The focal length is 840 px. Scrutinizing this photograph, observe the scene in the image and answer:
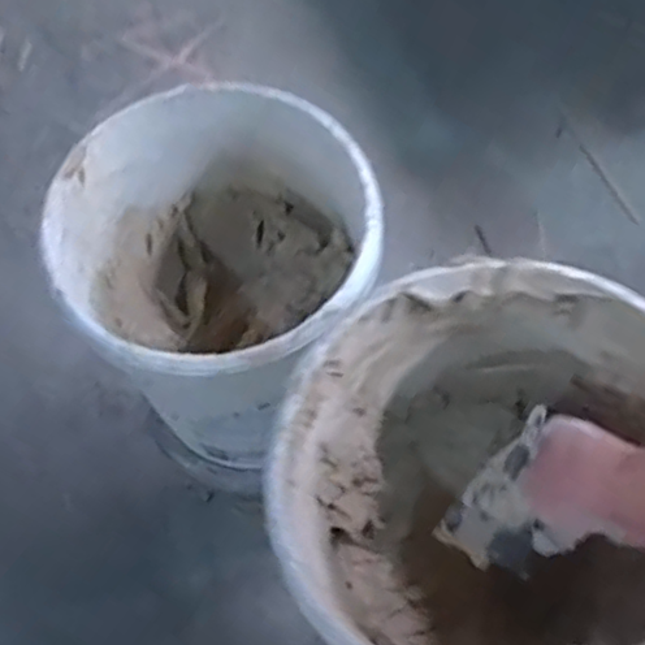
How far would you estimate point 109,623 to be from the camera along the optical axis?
1255 millimetres

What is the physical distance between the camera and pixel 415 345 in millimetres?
683

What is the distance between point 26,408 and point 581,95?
4.006ft

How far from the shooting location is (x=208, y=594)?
130.7 cm

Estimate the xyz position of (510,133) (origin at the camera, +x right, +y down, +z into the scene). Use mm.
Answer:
(363, -364, 1606)

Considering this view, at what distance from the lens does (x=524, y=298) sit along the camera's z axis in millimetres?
622

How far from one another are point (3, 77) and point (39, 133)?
0.18 meters

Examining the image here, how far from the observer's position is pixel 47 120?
1746 millimetres

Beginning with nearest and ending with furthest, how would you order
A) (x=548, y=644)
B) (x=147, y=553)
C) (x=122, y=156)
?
1. (x=548, y=644)
2. (x=122, y=156)
3. (x=147, y=553)

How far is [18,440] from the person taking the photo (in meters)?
1.41

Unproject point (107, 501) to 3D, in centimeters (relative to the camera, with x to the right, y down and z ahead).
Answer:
(-34.1, 28.5, 135.9)

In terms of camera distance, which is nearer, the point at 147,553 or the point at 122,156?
the point at 122,156

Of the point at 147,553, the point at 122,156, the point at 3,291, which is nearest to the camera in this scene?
the point at 122,156

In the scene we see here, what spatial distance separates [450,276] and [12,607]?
0.96 m

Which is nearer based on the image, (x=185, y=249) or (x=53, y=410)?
(x=185, y=249)

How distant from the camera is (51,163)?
1.71 m

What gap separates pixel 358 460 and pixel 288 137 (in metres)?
0.36

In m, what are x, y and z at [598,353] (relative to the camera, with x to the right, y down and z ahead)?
(0.218, 0.024, 0.648)

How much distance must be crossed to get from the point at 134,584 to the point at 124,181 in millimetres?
689

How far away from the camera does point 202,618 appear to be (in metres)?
1.28

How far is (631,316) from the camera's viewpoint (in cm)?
58.7

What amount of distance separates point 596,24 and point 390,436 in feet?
4.10

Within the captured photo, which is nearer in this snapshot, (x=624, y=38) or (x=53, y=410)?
(x=53, y=410)
